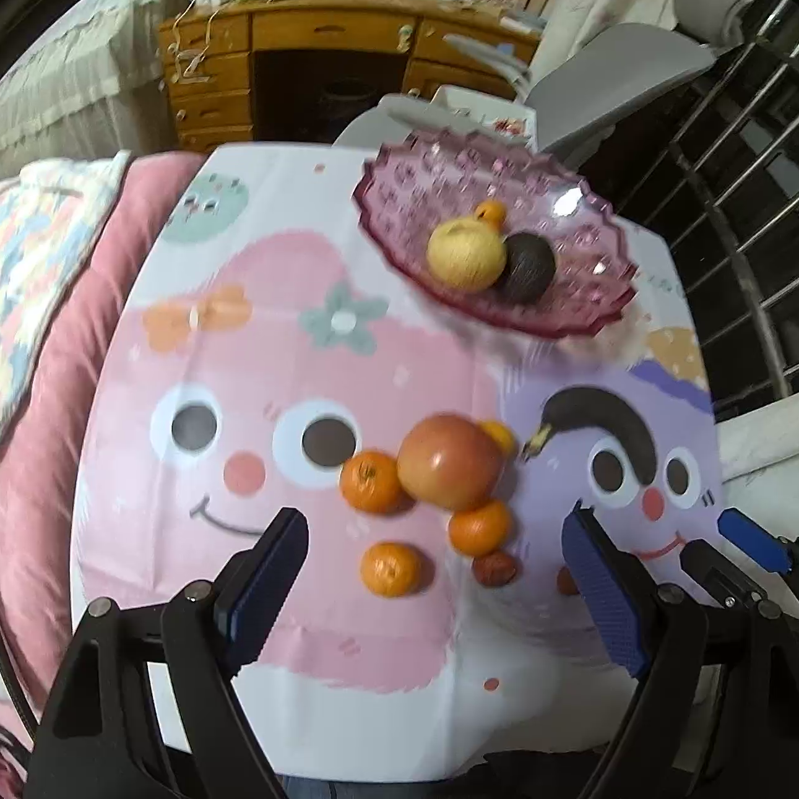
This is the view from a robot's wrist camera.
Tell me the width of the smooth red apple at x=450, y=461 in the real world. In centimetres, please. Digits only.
6.5
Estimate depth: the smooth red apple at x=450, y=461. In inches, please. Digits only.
8.7
